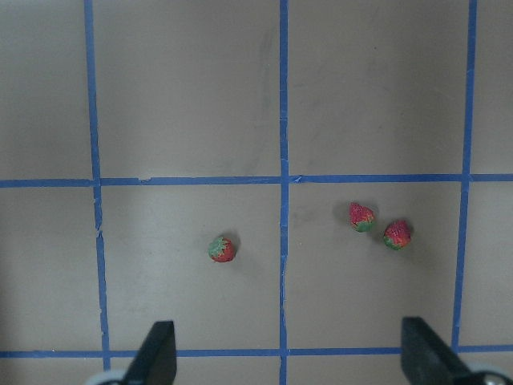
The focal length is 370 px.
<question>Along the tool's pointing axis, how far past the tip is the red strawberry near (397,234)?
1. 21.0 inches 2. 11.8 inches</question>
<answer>2</answer>
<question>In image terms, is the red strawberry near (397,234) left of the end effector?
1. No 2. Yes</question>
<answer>1</answer>
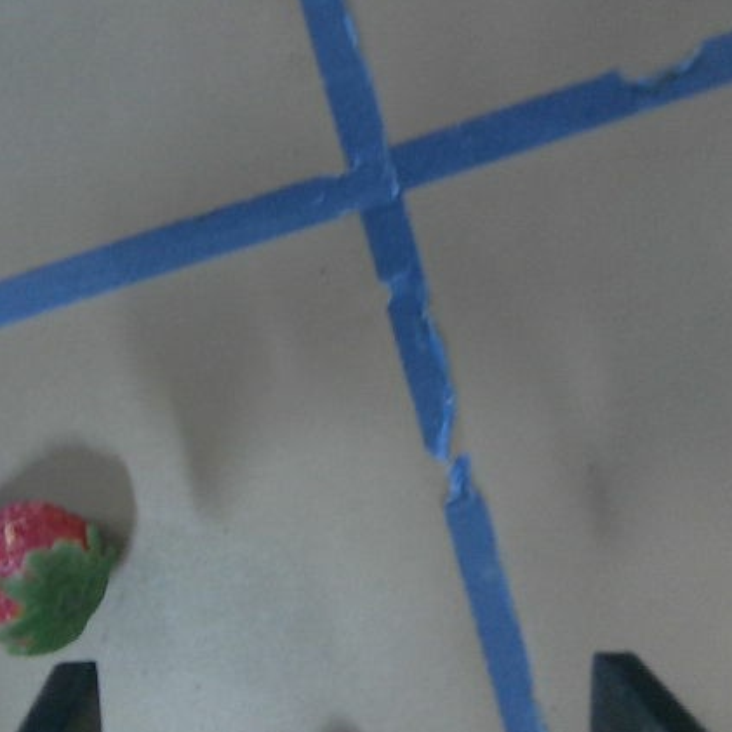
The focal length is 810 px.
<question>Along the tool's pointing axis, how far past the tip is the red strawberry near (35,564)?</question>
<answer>0.2 inches</answer>
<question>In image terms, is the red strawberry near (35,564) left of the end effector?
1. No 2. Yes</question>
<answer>2</answer>
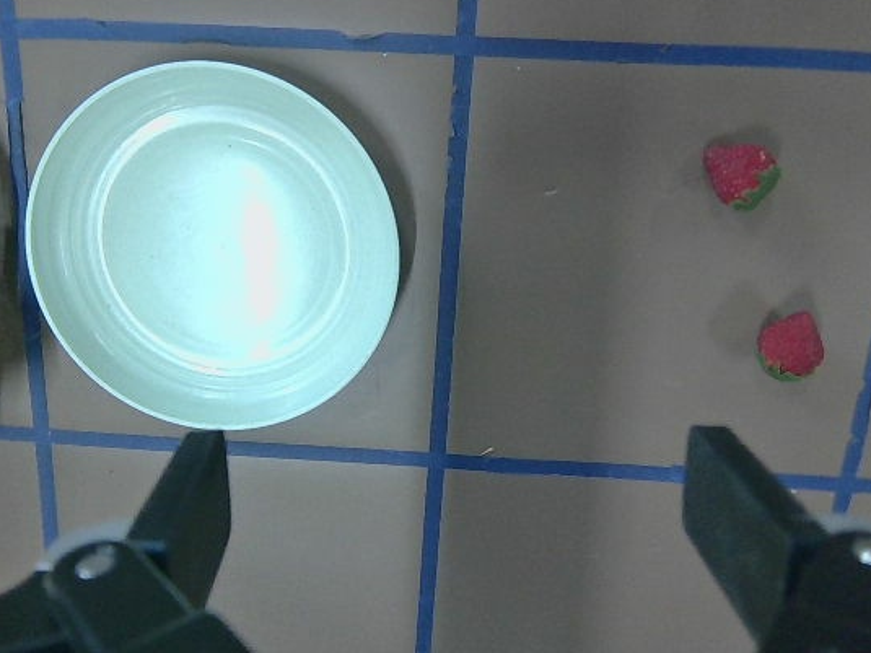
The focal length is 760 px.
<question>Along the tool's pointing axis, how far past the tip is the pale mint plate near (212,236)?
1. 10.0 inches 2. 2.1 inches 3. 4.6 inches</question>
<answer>1</answer>
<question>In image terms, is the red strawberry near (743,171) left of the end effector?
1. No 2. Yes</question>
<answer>1</answer>
